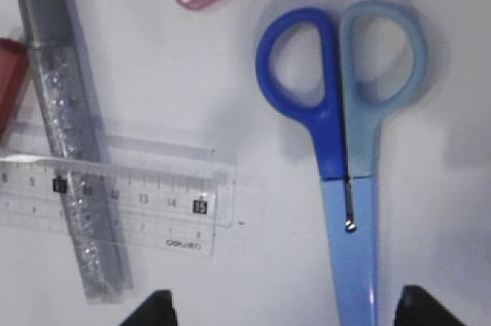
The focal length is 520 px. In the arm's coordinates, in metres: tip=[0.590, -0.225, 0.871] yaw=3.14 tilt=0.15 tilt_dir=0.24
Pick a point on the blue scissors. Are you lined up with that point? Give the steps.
Blue scissors: pixel (346, 161)
Where the gripper would land: (308, 174)
Gap right in the image ≈ 0.013 m
Gap up in the image ≈ 0.007 m
Image right, in the arm's axes = (cos(yaw), sin(yaw)) = (cos(3.14), sin(3.14)) = (-1.000, 0.002)
Image up, in the arm's axes = (-sin(yaw), cos(yaw)) = (-0.002, -1.000)
Move = gap right × image right + gap up × image up = 0.013 × (-1.000, 0.002) + 0.007 × (-0.002, -1.000) = (-0.013, -0.007) m
Target = tip + move = (0.590, -0.225) + (-0.013, -0.007) = (0.577, -0.232) m
Length of the move = √((-0.013)² + (-0.007)²) = 0.015 m
Lined up (within 0.02 m)? 0.015 < 0.02, so yes
